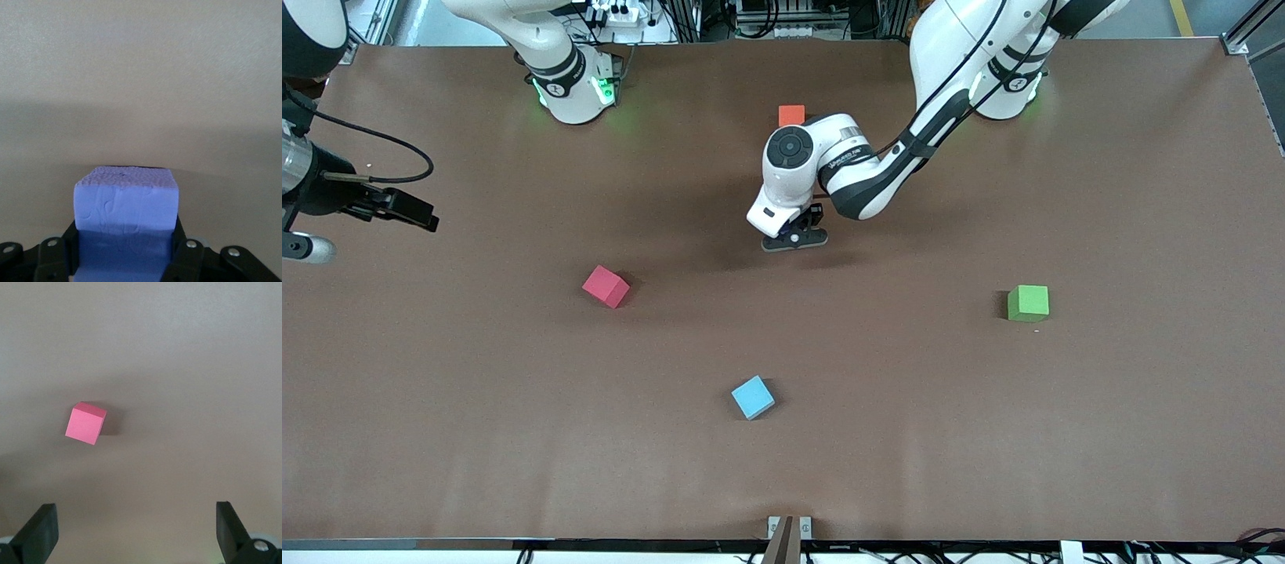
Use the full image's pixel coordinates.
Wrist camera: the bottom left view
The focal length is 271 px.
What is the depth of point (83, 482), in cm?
61.4
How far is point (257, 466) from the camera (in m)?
0.614
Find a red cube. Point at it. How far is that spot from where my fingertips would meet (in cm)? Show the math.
Where the fingertips would meet: pixel (138, 505), depth: about 16.4 cm
Red cube: pixel (85, 423), depth: about 51.4 cm
Ahead = object depth - fingertip depth = 51.4 - 16.4 = 35.0 cm
Right of the fingertips: about -12.3 cm
Down from the fingertips: about -2.9 cm
Total distance = sqrt(ahead^2 + right^2 + down^2) = sqrt(35.0^2 + (-12.3)^2 + (-2.9)^2) = 37.2 cm
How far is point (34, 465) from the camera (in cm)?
60.2
